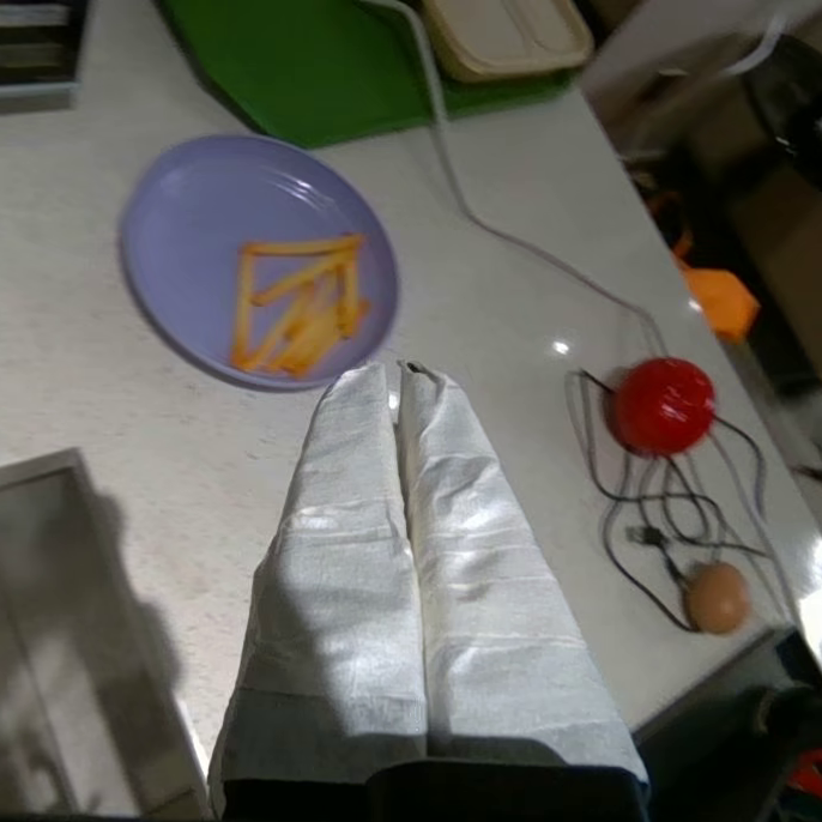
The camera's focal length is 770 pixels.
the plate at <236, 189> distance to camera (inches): 21.6
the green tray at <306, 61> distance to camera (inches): 24.6
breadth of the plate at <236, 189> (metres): 0.195
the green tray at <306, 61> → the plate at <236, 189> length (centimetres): 15.8
